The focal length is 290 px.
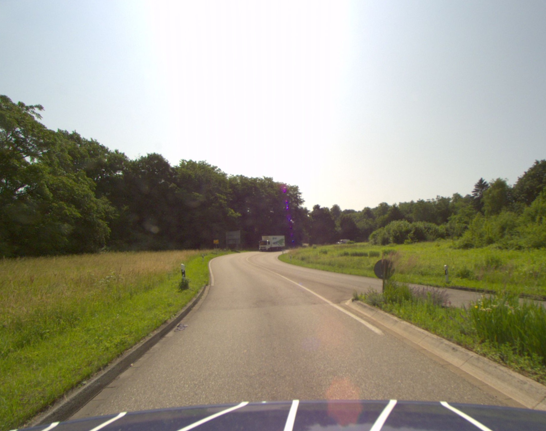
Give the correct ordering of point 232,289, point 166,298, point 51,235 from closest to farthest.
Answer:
point 166,298 < point 232,289 < point 51,235

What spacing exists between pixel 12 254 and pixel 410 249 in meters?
43.9

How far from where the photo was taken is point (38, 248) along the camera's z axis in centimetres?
3345

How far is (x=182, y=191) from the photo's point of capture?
2630 inches

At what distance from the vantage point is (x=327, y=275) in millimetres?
19605

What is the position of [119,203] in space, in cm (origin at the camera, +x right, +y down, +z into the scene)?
(-2966, -187, 5971)

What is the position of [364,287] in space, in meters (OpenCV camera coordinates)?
(4.49, 3.50, 13.44)

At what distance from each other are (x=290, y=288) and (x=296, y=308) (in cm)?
461

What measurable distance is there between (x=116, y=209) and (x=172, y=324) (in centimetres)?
5432

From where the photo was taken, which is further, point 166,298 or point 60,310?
point 166,298

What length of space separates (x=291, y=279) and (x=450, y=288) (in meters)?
8.24

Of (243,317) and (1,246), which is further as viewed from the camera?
(1,246)

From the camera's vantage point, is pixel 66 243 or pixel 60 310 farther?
pixel 66 243

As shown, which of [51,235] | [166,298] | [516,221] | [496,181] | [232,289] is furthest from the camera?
[496,181]

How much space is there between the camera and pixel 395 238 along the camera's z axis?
149 feet

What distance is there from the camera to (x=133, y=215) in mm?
62298

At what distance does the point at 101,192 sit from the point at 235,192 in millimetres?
32552

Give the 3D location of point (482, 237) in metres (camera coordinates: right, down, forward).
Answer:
(21.01, 2.17, 27.24)

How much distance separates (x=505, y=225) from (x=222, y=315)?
32.4 meters

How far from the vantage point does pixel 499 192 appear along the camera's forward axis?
71.6 metres

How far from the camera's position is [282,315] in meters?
7.43

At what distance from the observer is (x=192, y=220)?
67358 millimetres

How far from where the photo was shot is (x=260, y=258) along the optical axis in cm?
4363
